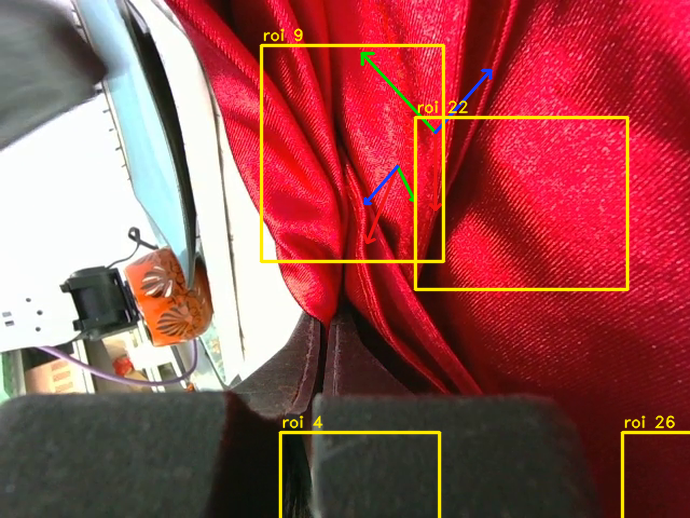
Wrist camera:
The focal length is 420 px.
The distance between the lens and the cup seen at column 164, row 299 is 33 cm.
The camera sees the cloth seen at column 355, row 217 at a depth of 12 cm.
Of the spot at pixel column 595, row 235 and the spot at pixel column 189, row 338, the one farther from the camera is the spot at pixel column 189, row 338.
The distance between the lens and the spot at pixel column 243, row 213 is 23 cm.
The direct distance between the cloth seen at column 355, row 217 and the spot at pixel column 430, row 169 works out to 3 cm.
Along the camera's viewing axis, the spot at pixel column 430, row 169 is 9 cm out.
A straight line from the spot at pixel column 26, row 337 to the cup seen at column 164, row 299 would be 24 cm long.
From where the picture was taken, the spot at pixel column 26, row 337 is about 45 cm away.
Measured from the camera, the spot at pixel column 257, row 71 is 11 cm away.
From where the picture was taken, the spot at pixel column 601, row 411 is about 8 cm away.
